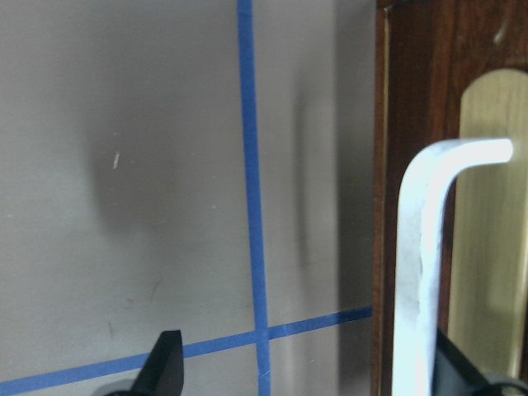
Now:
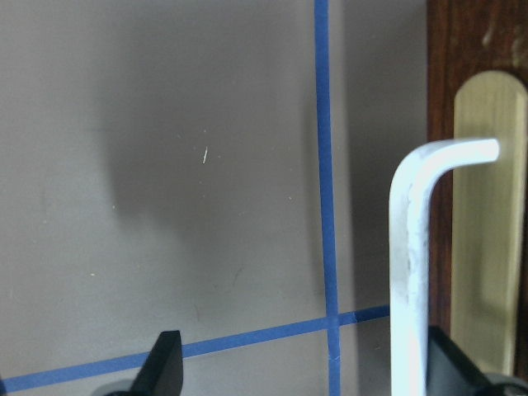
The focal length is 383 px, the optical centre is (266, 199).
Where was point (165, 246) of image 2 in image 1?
[72, 258]
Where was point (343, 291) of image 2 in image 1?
[273, 303]
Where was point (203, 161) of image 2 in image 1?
[114, 166]
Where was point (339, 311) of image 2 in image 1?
[269, 324]
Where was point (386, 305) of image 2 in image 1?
[319, 317]
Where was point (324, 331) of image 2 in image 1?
[253, 345]
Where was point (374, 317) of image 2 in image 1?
[307, 329]
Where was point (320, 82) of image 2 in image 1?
[245, 85]
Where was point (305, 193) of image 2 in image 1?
[230, 201]
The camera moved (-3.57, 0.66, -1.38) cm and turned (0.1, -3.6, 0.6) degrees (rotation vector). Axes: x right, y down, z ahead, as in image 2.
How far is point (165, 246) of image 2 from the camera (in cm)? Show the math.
In image 1: (72, 258)
Lens distortion: small
Without the rotation = (72, 258) rotated by (-0.1, 3.6, -0.6) degrees = (102, 259)
Disparity in x = 102 - 165 = -63 px
Pixels from centre = 102 - 266 = -164 px
Depth = (focal length × move right - pixels from centre × move ahead) / disparity = (383 × (-3.57) - (-164) × (-1.38)) / (-63) = (-1367.31 - 226.32) / (-63) = -1593.63 / (-63) = 25.3 cm
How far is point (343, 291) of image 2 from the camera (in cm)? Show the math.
In image 1: (273, 303)
Lens distortion: small
Without the rotation = (273, 303) rotated by (-0.1, 3.6, -0.6) degrees = (298, 304)
Disparity in x = 298 - 343 = -45 px
Pixels from centre = 298 - 266 = 32 px
Depth = (focal length × move right - pixels from centre × move ahead) / disparity = (383 × (-3.57) - 32 × (-1.38)) / (-45) = (-1367.31 - (-44.16)) / (-45) = -1323.15 / (-45) = 29.4 cm
